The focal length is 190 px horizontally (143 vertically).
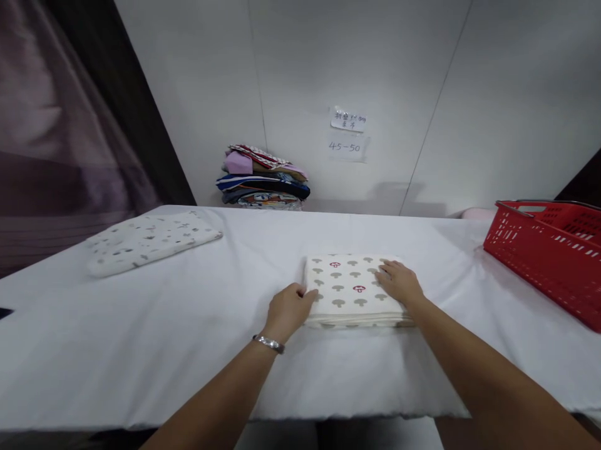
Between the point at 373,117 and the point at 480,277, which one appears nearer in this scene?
the point at 480,277

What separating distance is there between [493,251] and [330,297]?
0.63 meters

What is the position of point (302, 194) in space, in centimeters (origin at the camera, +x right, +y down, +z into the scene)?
(1.7, -22.2, 109.5)

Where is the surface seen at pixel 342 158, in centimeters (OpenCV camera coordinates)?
(28.6, -58.5, 126.8)

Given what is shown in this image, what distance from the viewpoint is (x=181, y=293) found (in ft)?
1.70

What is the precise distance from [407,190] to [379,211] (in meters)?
0.31

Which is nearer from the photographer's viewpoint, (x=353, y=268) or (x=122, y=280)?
(x=353, y=268)

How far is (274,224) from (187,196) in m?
1.01

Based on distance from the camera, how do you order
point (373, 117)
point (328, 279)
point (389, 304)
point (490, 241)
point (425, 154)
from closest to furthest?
point (389, 304), point (328, 279), point (490, 241), point (373, 117), point (425, 154)

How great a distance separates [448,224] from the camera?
82.6cm

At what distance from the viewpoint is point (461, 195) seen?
1355 mm

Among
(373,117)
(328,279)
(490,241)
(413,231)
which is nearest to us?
(328,279)

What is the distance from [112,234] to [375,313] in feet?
2.61

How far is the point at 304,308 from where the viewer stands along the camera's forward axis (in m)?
0.36

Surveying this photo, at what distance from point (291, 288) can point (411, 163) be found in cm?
141.0

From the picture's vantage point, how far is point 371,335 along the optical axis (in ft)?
1.20

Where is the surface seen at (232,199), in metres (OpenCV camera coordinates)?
(-0.343, -0.179, 1.128)

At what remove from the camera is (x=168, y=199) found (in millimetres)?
1677

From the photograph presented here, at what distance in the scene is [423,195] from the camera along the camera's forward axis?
1.40 meters

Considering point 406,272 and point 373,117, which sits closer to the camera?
point 406,272

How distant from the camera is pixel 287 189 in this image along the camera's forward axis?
1083mm

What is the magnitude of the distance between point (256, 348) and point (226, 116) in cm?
131.5

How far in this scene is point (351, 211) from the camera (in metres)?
1.49
